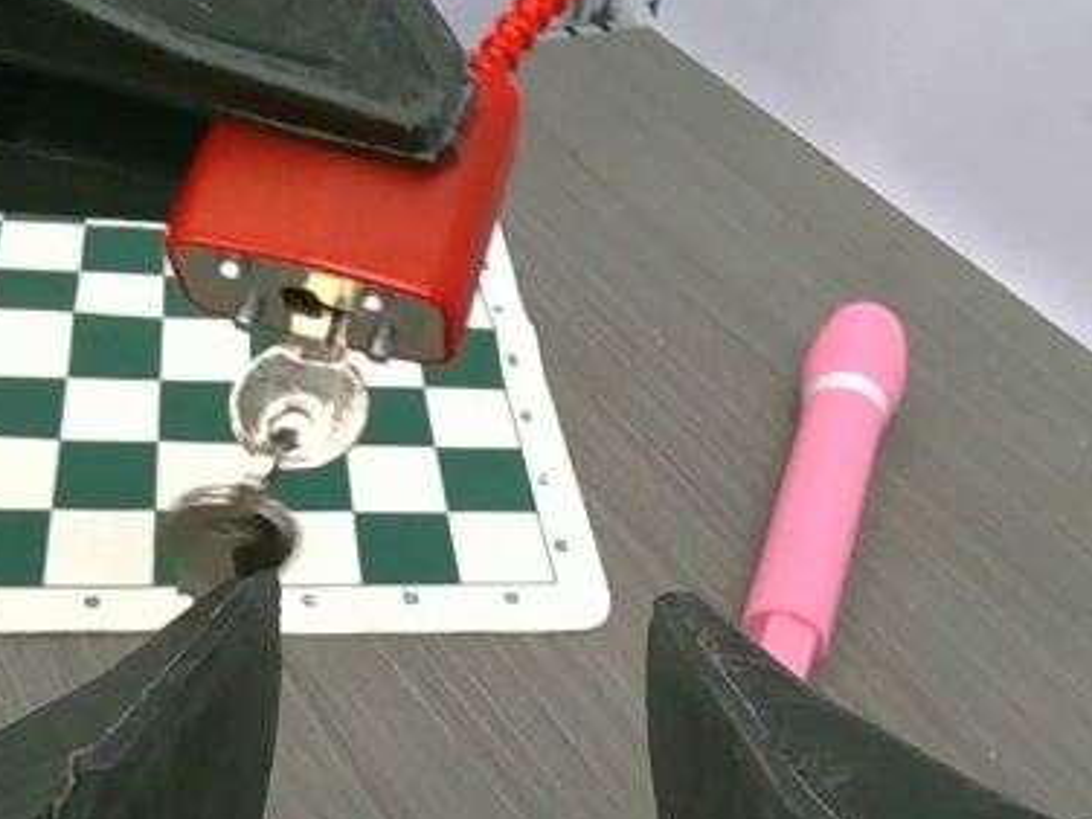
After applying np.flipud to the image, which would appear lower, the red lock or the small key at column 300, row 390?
The red lock

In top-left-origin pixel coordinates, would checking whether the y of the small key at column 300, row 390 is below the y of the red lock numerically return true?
No

